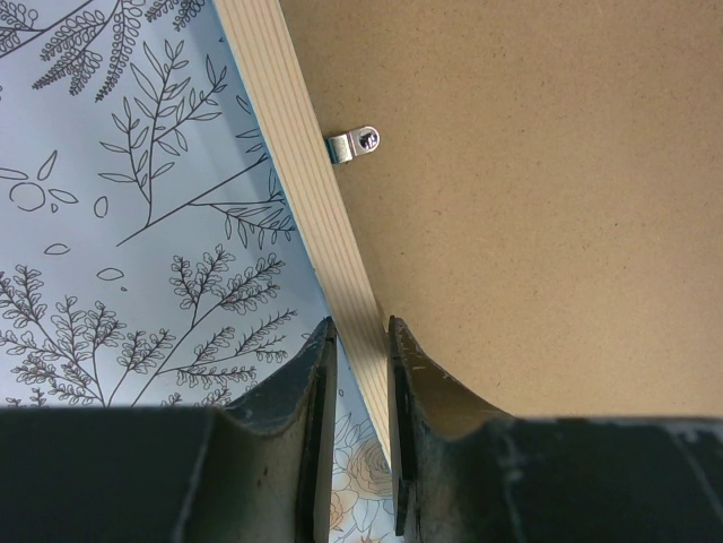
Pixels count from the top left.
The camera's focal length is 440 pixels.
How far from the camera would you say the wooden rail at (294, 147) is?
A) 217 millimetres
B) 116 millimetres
B
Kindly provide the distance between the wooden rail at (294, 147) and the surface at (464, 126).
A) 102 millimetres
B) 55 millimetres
B
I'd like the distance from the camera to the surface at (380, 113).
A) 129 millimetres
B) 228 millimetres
A
